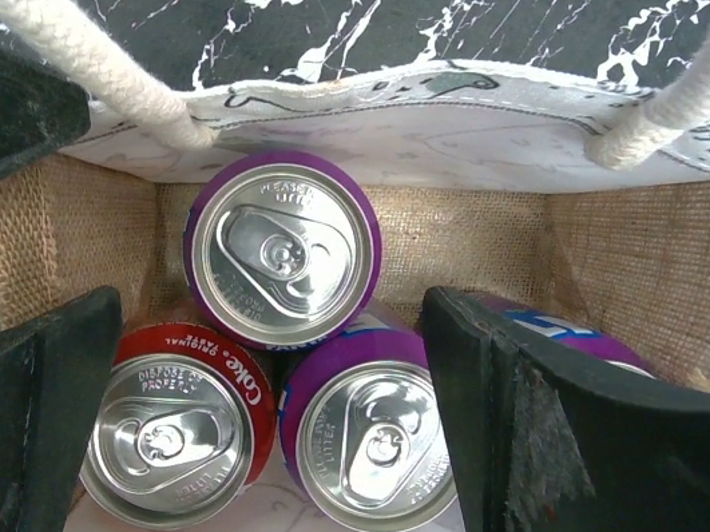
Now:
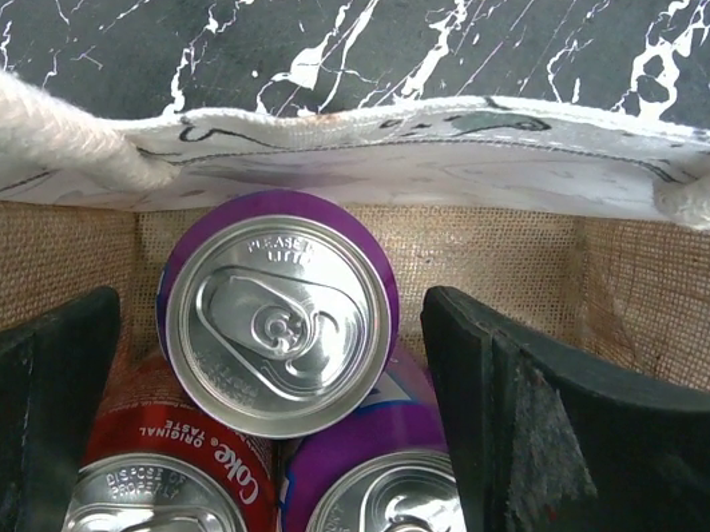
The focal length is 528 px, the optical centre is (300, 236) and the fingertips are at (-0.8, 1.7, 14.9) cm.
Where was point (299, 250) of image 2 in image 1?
[301, 193]
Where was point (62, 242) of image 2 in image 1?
[104, 198]
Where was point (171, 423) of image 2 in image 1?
[191, 336]
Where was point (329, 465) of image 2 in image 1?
[320, 374]
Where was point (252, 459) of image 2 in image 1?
[256, 371]
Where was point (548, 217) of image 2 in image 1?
[521, 200]
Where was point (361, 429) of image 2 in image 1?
[348, 346]
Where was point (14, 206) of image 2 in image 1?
[72, 161]
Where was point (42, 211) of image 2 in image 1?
[91, 169]
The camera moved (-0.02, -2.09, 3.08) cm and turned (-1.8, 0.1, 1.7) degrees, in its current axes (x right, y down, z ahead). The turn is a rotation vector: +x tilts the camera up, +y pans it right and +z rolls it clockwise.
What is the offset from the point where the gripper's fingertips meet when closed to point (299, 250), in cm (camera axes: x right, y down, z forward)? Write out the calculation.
Match in image 1: (301, 193)
Lens distortion: small
Corrected for the turn = (301, 193) rotated by (1.8, -0.1, -1.7) degrees = (299, 176)
Shift in y = 176 - 250 = -74 px
Pixels from centre = 176 - 236 = -60 px
Depth = (focal length * move down - pixels from centre * move ahead) / shift = (528 * (-2.09) - (-60) * 3.08) / (-74) = (-1103.52 - (-184.8)) / (-74) = -918.72 / (-74) = 12.4 cm
Right of the camera = (x - centre x) * depth / focal length = (299 - 300) * 12.4 / 528 = 0.0 cm
Down from the camera = (y - centre y) * depth / focal length = (250 - 236) * 12.4 / 528 = 0.3 cm
Offset = (right, down, depth) - fingertips = (0.0, 0.3, 12.4) - (-0.8, 1.7, 14.9) = (0.8, -1.4, -2.5) cm
Would the fingertips close on that exact spot? no
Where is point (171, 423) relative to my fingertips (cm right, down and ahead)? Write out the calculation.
Match in image 1: (191, 336)
Lens distortion: small
Corrected for the turn = (191, 336) rotated by (1.8, -0.1, -1.7) degrees = (193, 322)
Shift in y = 322 - 423 = -101 px
Pixels from centre = 322 - 236 = 86 px
Depth = (focal length * move down - pixels from centre * move ahead) / shift = (528 * (-2.09) - 86 * 3.08) / (-101) = (-1103.52 - 264.88) / (-101) = -1368.4 / (-101) = 13.5 cm
Right of the camera = (x - centre x) * depth / focal length = (171 - 300) * 13.5 / 528 = -3.3 cm
Down from the camera = (y - centre y) * depth / focal length = (423 - 236) * 13.5 / 528 = 4.8 cm
Offset = (right, down, depth) - fingertips = (-3.3, 4.8, 13.5) - (-0.8, 1.7, 14.9) = (-2.5, 3.1, -1.4) cm
Would the fingertips close on that exact spot? maybe
